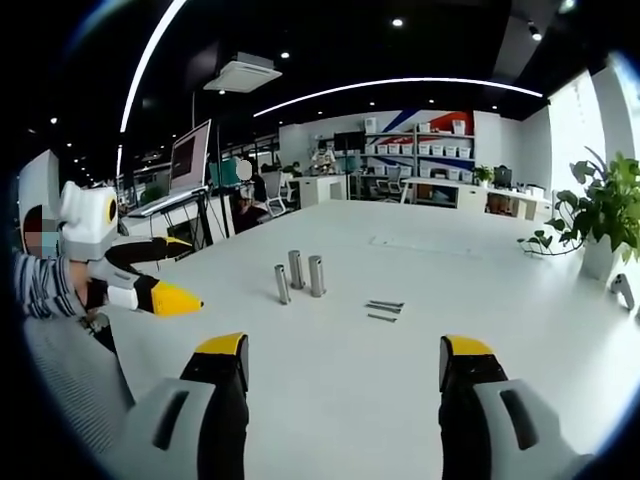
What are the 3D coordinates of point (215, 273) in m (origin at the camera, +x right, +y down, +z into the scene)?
(-0.261, 0.064, 0.417)

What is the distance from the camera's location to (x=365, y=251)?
1.634 feet

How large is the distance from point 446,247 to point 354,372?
42.1 centimetres

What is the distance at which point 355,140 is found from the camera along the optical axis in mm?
3767

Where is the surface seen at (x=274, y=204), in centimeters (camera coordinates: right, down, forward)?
(-76.2, -52.8, 266.9)

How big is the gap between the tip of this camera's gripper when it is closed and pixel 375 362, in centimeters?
11.4

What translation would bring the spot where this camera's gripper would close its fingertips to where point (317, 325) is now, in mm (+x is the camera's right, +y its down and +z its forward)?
(-25, 46, 144)

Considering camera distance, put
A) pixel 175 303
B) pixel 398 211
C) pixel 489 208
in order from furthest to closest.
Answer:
pixel 489 208 → pixel 398 211 → pixel 175 303

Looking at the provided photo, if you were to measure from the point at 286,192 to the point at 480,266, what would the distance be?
146.16 inches

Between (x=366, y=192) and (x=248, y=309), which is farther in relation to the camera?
(x=366, y=192)

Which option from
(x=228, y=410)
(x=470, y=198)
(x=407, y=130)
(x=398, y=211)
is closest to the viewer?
(x=228, y=410)

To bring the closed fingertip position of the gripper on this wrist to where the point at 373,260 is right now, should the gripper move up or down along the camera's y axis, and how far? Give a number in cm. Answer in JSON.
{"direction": "up", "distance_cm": 2.8}

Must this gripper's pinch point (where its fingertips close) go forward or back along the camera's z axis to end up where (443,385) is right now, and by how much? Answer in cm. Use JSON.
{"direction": "back", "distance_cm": 2.9}

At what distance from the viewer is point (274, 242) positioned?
0.585 m

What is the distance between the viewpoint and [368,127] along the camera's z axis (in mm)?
4928

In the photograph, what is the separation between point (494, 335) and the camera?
0.671 feet

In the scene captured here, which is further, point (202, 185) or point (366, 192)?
point (366, 192)

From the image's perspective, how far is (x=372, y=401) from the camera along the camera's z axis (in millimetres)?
159

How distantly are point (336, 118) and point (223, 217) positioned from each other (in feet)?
15.792

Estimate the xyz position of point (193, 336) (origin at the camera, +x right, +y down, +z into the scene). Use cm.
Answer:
(-19.9, 13.1, 23.4)

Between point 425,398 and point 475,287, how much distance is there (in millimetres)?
246

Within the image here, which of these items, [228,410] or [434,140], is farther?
[434,140]

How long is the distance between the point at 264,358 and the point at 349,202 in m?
1.001

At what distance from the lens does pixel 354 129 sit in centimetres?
507.7

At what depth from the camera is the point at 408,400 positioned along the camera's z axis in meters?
0.153

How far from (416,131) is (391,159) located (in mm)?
1005

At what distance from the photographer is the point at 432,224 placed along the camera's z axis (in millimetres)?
693
